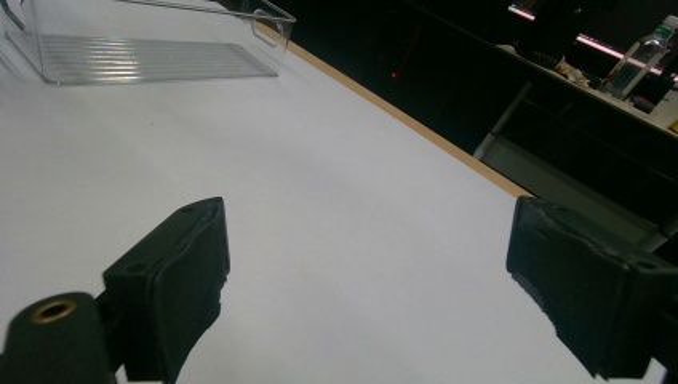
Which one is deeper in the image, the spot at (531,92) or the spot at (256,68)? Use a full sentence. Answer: Of the two, the spot at (256,68) and the spot at (531,92), the farther is the spot at (531,92).
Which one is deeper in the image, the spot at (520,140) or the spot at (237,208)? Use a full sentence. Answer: Of the two, the spot at (237,208) and the spot at (520,140), the farther is the spot at (520,140).
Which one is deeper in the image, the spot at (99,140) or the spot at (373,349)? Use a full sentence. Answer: Of the two, the spot at (373,349) and the spot at (99,140), the farther is the spot at (99,140).
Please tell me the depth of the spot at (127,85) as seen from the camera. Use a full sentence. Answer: The spot at (127,85) has a depth from the camera of 31.1 cm.
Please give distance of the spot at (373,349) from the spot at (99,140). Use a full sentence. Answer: A string stretched from the spot at (373,349) to the spot at (99,140) would measure 23.2 cm.
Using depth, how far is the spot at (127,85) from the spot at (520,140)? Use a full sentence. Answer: The vector from the spot at (127,85) to the spot at (520,140) has a length of 165.3 cm.
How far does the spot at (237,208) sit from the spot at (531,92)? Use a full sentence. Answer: The spot at (237,208) lies at a distance from the spot at (531,92) of about 161.5 cm.
